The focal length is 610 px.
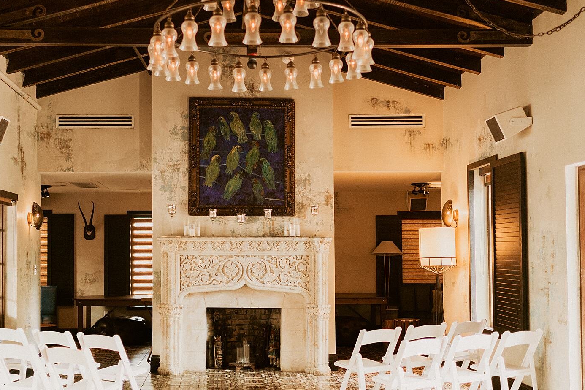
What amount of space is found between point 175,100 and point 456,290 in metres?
4.57

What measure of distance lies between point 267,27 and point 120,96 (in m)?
2.42

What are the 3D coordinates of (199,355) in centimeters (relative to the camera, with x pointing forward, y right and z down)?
(806, -125, 214)

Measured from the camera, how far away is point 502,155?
700 cm

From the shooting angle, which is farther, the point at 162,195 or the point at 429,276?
the point at 429,276

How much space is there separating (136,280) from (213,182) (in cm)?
442

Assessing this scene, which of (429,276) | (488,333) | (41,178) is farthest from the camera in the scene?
(429,276)

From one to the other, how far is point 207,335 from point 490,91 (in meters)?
4.66

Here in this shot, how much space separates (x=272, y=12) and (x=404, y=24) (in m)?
1.69

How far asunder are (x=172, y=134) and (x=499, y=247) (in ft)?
14.2

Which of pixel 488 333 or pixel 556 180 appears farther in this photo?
pixel 488 333

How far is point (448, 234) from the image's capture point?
27.0 feet

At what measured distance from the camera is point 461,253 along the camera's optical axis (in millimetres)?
8298

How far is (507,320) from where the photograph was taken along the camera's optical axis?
6739mm

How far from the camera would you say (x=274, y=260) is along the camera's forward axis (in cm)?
805

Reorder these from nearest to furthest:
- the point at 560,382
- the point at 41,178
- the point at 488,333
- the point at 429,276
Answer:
the point at 560,382 < the point at 488,333 < the point at 41,178 < the point at 429,276

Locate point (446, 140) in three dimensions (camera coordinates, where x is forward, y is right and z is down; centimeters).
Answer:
(889, 215, -76)

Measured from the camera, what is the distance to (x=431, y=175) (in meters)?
9.55

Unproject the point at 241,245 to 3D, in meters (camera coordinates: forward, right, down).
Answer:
(8.00, -0.67, 0.66)

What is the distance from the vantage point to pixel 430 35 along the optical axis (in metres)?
6.27

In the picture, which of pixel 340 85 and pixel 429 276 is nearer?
pixel 340 85

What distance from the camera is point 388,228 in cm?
1229

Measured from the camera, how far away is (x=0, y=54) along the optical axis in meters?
6.64
